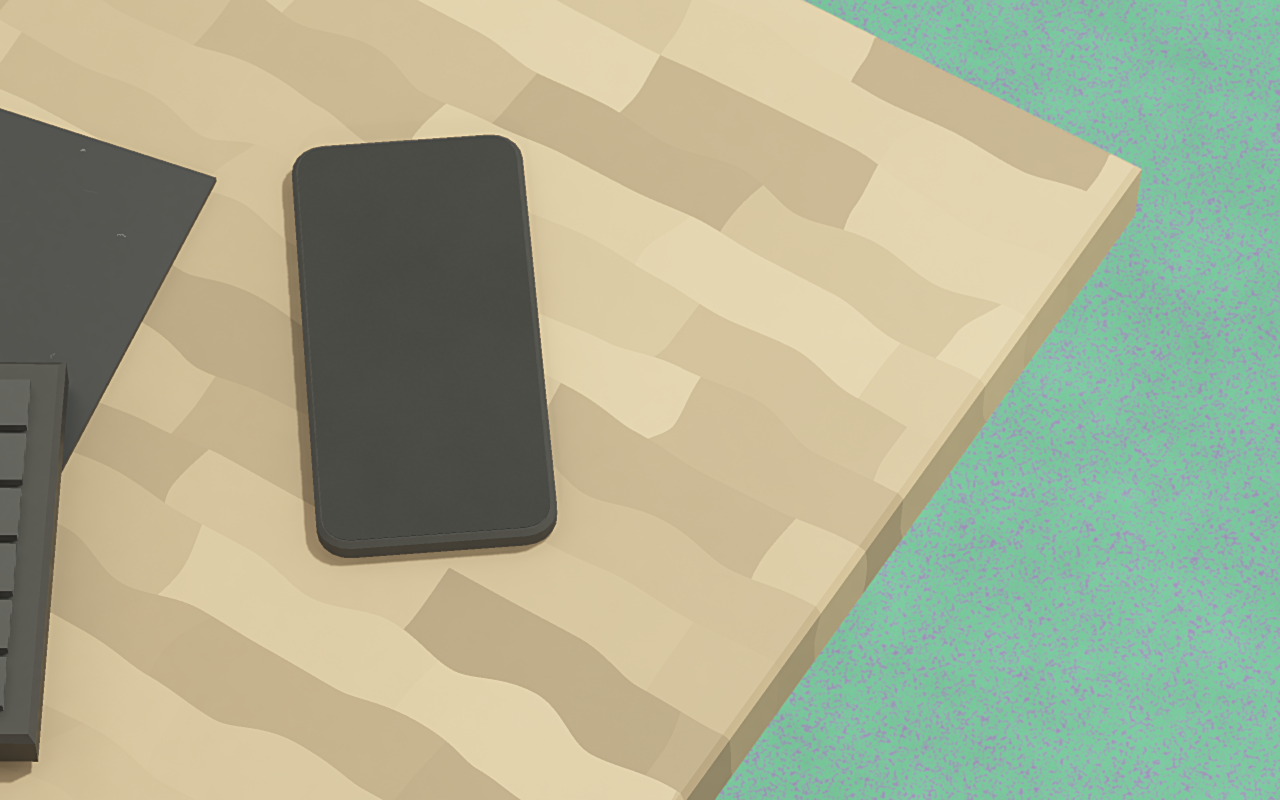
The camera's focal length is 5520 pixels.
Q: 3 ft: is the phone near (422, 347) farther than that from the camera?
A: Yep
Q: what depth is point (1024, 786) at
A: 8.4 ft
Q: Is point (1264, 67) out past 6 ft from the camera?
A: Yep
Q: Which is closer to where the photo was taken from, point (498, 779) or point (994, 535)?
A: Point (498, 779)
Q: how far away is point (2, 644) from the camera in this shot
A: 5.2 ft
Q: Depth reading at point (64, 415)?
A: 5.3 ft
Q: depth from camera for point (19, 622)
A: 5.2 ft
